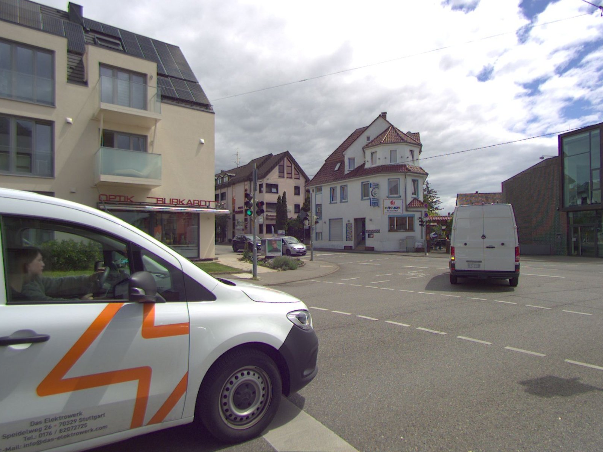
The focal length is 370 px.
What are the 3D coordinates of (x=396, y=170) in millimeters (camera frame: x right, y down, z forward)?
(9043, -5107, 35609)

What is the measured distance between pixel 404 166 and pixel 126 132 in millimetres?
25953

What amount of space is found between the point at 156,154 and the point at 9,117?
17.7ft

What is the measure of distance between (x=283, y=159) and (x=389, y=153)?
25276mm

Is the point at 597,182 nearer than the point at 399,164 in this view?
Yes

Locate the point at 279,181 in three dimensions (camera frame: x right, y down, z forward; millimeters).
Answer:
(-3508, -6673, 58356)

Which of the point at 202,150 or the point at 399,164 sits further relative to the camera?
the point at 399,164

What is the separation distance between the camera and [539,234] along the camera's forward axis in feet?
110

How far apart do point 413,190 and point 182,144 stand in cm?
2541

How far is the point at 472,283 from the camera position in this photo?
39.0 feet

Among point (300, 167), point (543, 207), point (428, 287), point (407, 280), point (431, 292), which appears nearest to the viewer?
point (431, 292)

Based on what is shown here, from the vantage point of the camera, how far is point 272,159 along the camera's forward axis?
58182mm

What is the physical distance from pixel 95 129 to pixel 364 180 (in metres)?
27.2

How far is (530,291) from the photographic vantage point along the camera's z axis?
392 inches

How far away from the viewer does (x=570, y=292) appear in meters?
10.2

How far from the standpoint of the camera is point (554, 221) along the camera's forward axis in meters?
31.9

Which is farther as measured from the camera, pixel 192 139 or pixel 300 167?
pixel 300 167

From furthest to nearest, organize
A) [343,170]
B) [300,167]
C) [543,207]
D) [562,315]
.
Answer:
[300,167]
[343,170]
[543,207]
[562,315]

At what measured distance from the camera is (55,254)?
2.19 meters

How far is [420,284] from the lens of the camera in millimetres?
11883

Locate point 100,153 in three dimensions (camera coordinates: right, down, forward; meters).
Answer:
(-7.89, -2.73, 14.47)

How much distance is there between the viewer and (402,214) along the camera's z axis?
118ft

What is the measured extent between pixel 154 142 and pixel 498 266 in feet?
48.9
